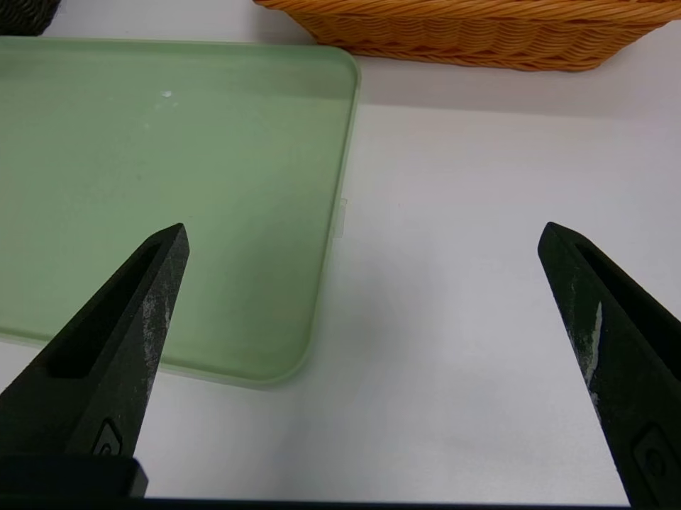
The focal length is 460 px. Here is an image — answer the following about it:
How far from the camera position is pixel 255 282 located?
31.9cm

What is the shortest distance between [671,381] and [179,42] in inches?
16.63

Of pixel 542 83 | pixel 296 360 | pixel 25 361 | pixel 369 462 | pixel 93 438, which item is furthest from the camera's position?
pixel 542 83

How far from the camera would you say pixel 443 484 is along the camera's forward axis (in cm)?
26.7

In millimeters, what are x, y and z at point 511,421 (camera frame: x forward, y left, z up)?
(275, -101, -99)

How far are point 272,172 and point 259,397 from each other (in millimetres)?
164

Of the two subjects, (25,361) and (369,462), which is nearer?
(369,462)

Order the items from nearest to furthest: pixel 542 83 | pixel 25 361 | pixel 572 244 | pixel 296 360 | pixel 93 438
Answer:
pixel 93 438 → pixel 572 244 → pixel 296 360 → pixel 25 361 → pixel 542 83

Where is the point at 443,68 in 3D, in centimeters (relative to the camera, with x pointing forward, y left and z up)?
(36.5, -8.1, 14.7)

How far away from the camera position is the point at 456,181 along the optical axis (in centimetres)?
33.2

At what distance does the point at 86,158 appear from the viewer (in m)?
0.37

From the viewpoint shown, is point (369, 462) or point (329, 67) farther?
point (329, 67)

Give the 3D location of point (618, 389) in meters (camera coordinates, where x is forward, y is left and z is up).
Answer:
(0.087, -0.052, -0.025)

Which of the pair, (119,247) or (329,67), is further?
(329,67)

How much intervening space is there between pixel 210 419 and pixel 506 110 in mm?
303

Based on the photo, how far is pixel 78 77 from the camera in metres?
0.40

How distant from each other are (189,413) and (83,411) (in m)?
0.25

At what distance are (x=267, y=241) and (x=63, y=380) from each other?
0.26 metres

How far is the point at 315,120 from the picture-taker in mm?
359

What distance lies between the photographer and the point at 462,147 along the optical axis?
0.34 metres

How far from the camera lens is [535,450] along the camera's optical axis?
26.9cm

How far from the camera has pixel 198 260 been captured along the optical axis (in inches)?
12.99

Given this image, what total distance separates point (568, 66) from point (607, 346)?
31.8cm
